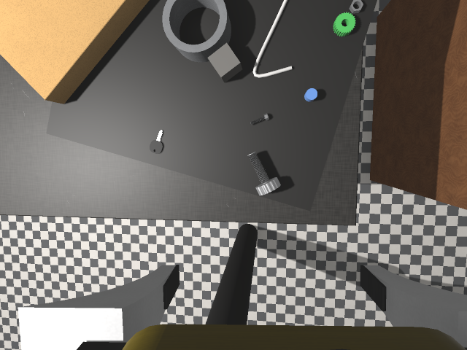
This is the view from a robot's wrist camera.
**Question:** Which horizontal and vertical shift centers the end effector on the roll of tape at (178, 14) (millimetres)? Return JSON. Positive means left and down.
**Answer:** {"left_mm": 118, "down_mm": -276}

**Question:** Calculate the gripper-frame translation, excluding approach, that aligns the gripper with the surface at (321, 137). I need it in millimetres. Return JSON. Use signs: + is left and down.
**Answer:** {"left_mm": -111, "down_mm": -83}

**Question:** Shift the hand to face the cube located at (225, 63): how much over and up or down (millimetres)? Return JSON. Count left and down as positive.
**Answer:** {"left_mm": 42, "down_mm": -194}

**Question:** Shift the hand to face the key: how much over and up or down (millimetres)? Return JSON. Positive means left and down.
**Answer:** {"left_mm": 164, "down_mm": -73}

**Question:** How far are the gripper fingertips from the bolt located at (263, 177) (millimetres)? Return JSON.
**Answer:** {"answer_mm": 312}

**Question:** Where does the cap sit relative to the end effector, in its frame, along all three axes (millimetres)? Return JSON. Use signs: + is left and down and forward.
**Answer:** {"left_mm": -89, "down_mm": -147, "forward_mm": 309}

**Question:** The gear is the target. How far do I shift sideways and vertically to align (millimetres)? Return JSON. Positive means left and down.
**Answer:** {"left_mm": -141, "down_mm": -258}

